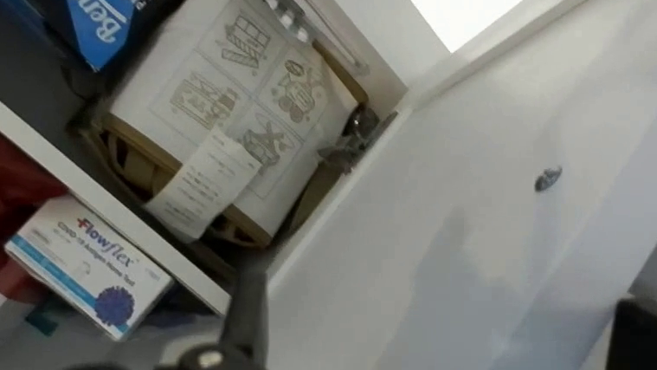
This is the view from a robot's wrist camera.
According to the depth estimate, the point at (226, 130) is 55.8 centimetres from the camera.
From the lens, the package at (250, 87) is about 57.0 centimetres away.
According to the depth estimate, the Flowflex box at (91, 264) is 49.8 centimetres from the camera.
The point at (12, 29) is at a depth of 65.5 centimetres.
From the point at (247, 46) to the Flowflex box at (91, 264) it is 23.2 centimetres.
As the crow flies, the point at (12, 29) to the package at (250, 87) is 27.7 centimetres.
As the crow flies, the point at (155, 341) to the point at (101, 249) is 15.1 centimetres.
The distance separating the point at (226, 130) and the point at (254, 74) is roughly 5.8 centimetres.
